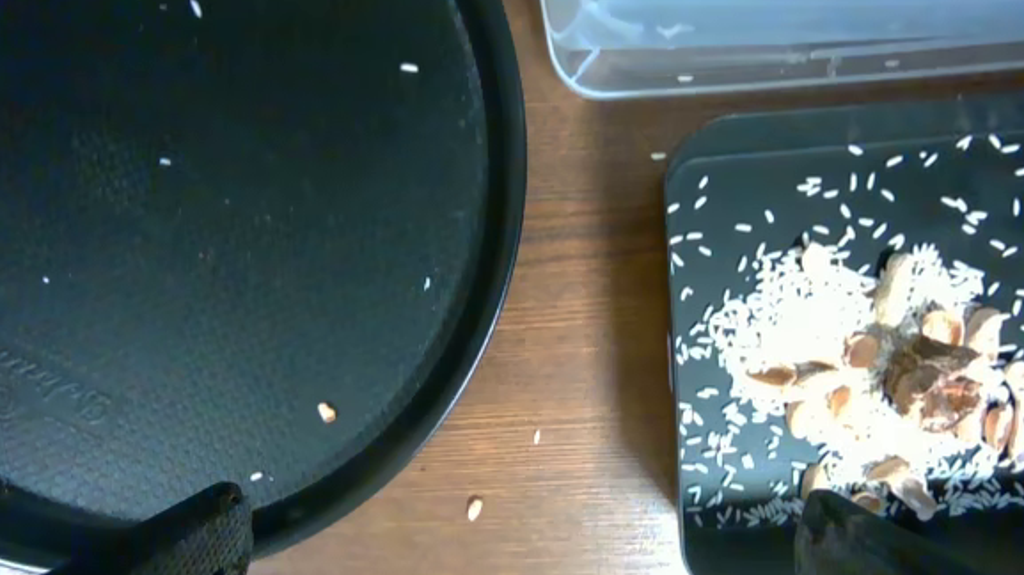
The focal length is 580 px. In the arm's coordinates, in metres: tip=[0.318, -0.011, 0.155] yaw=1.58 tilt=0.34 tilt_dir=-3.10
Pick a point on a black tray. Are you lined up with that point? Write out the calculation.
Black tray: at (244, 185)
Spot straight below the gripper: (526, 349)
Error right in the picture ≈ -0.123 m
Error up in the picture ≈ 0.072 m
Picture right, in the arm's axes = (cos(yaw), sin(yaw)) = (cos(1.58), sin(1.58)) = (-0.009, 1.000)
Picture up, in the arm's axes = (-sin(yaw), cos(yaw)) = (-1.000, -0.009)
Move = error right × picture right + error up × picture up = -0.123 × (-0.009, 1.000) + 0.072 × (-1.000, -0.009) = (-0.071, -0.124) m
Target = tip + move = (0.318, -0.011) + (-0.071, -0.124) = (0.247, -0.135) m
Distance to move = √((-0.071)² + (-0.124)²) = 0.143 m
Lined up (within 0.02 m)? 0.143 ≥ 0.02, so no
